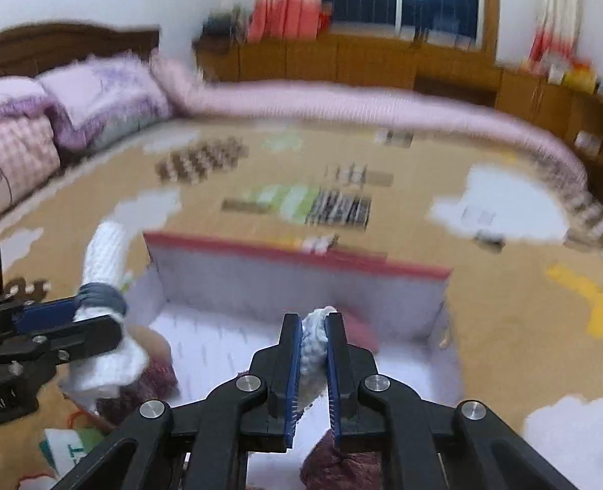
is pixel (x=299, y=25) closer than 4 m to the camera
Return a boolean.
true
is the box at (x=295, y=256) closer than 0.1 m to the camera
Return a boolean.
false
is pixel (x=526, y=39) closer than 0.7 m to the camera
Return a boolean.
false
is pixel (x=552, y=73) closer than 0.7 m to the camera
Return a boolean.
false
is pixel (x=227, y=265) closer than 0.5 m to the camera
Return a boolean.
true
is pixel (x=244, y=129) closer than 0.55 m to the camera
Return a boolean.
false
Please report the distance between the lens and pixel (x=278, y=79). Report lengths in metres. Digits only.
2.035
